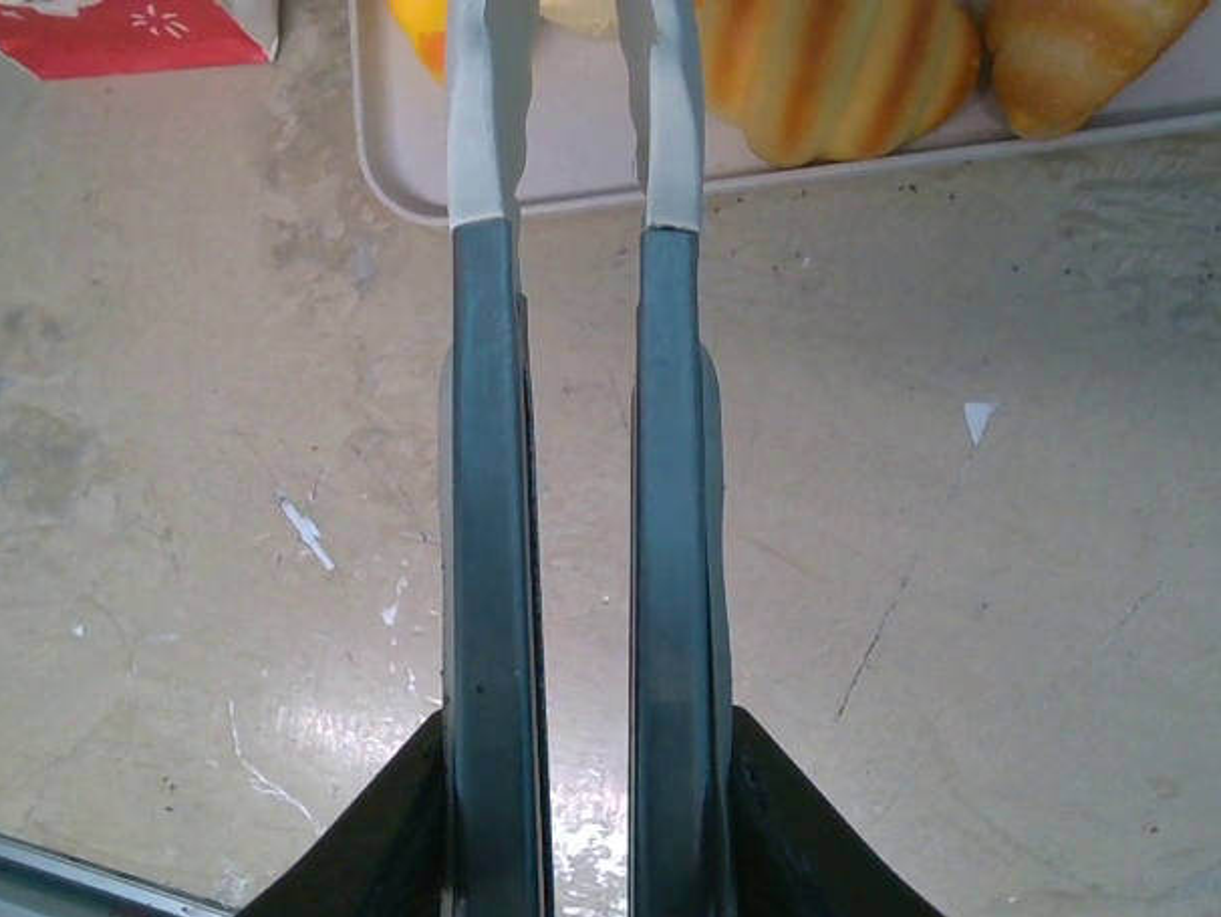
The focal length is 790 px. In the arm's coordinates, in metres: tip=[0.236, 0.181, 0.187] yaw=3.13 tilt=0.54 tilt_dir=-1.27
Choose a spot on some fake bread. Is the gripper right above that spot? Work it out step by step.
Fake bread: at (839, 71)
Spot straight below the gripper: (588, 748)
Error right in the image ~ 0.048 m
Error up in the image ~ 0.152 m
Image right, in the arm's axes = (cos(yaw), sin(yaw)) = (cos(3.13), sin(3.13)) = (-1.000, 0.012)
Image up, in the arm's axes = (-sin(yaw), cos(yaw)) = (-0.012, -1.000)
Move = error right * image right + error up * image up = 0.048 * (-1.000, 0.012) + 0.152 * (-0.012, -1.000) = (-0.050, -0.151) m
Target = tip + move = (0.236, 0.181) + (-0.050, -0.151) = (0.186, 0.030) m
Length of the move = sqrt((-0.050)**2 + (-0.151)**2) = 0.159 m
Lined up (within 0.02 m)? 0.159 >= 0.02, so no
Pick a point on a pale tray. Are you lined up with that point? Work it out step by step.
Pale tray: at (385, 182)
Spot straight below the gripper: (588, 748)
Error right in the image ~ -0.106 m
Error up in the image ~ 0.147 m
Image right, in the arm's axes = (cos(yaw), sin(yaw)) = (cos(3.13), sin(3.13)) = (-1.000, 0.012)
Image up, in the arm's axes = (-sin(yaw), cos(yaw)) = (-0.012, -1.000)
Move = error right * image right + error up * image up = -0.106 * (-1.000, 0.012) + 0.147 * (-0.012, -1.000) = (0.104, -0.148) m
Target = tip + move = (0.236, 0.181) + (0.104, -0.148) = (0.340, 0.033) m
Length of the move = sqrt(0.104**2 + (-0.148)**2) = 0.181 m
Lined up (within 0.02 m)? 0.181 >= 0.02, so no
